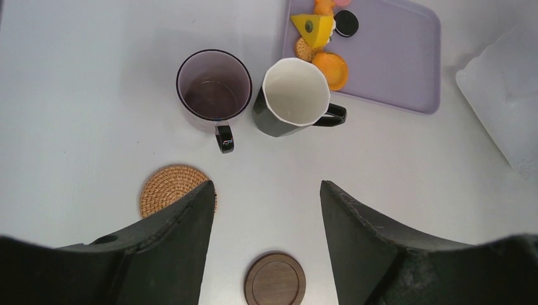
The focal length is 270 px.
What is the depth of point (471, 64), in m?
0.530
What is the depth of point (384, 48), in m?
0.496
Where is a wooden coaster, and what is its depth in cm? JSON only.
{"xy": [275, 281], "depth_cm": 38.7}
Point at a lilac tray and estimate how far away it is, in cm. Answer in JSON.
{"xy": [391, 53], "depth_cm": 49.9}
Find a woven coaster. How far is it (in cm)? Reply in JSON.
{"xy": [178, 178], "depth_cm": 37.4}
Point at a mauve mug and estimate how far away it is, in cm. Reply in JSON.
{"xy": [214, 82], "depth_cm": 39.9}
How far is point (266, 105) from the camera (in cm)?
30.9
